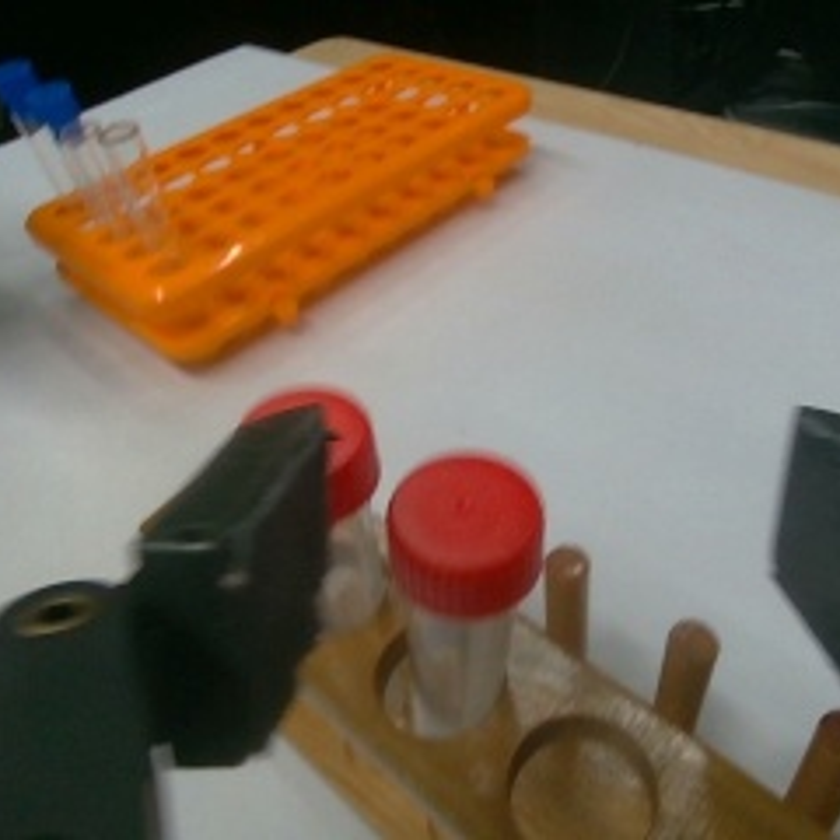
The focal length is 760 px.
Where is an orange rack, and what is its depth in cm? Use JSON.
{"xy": [327, 173], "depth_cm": 36.2}
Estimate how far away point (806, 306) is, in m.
0.331
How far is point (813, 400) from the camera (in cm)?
28.9
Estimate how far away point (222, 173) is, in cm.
37.4
